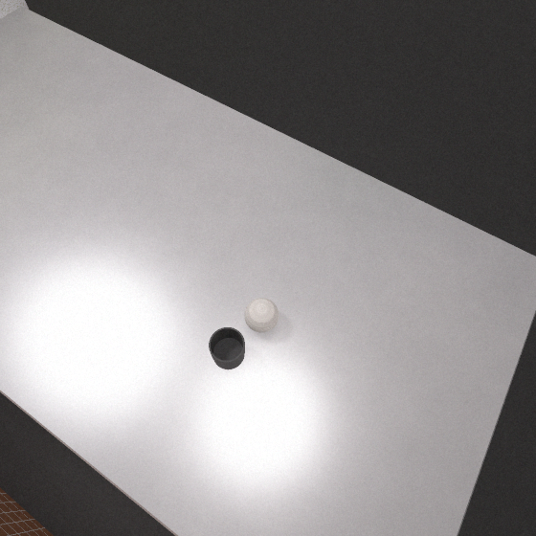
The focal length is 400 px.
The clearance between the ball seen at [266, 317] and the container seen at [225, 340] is 1.7 cm.
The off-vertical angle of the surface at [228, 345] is 90 degrees.
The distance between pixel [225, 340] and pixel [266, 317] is 6.2 cm.
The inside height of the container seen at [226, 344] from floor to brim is 3.2 cm.
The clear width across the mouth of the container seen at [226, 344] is 3.8 cm.
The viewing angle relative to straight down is 28 degrees.
